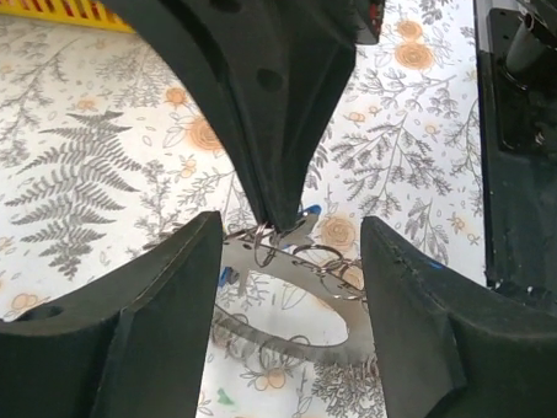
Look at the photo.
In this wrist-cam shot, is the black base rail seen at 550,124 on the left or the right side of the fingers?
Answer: That's right.
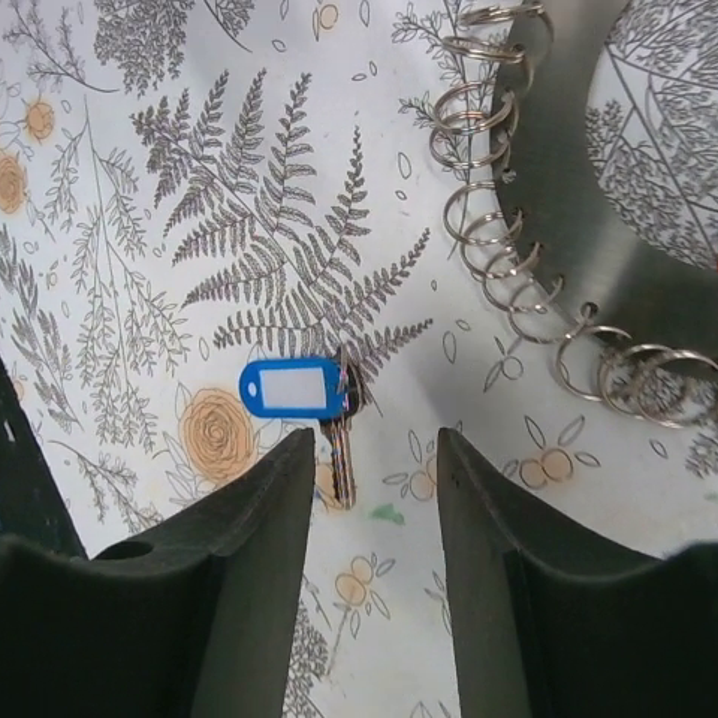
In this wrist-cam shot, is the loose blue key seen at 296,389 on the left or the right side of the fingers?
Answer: That's left.
